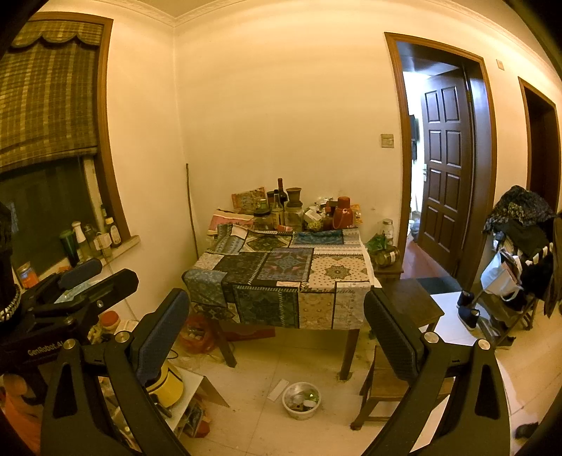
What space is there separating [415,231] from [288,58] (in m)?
2.251

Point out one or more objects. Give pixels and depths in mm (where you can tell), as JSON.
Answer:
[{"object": "patchwork cloth", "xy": [281, 277], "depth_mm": 760}, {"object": "pale bowl", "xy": [301, 400], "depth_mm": 789}, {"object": "loaded clothes rack", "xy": [520, 246]}, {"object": "white paper slip", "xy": [278, 389], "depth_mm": 907}, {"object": "window sill", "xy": [126, 246]}]

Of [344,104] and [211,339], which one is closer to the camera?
[344,104]

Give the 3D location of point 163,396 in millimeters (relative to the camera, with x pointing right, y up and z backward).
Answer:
(-367, -545, -484)

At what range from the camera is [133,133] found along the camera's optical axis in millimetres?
915

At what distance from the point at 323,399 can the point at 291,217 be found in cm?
97.6

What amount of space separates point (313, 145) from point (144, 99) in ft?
3.510

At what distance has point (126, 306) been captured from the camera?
2.917ft

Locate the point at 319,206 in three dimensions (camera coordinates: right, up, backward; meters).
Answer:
(0.267, 0.150, -1.254)

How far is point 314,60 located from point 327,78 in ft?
0.452

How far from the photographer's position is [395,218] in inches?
47.34

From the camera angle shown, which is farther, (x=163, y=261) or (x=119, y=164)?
(x=163, y=261)

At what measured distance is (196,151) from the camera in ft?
4.300

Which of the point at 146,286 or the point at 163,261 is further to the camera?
the point at 163,261

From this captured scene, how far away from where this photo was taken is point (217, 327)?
2.986 feet

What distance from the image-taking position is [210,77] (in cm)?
109.1

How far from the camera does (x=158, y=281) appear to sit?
1.177m

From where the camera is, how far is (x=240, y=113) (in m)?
1.162
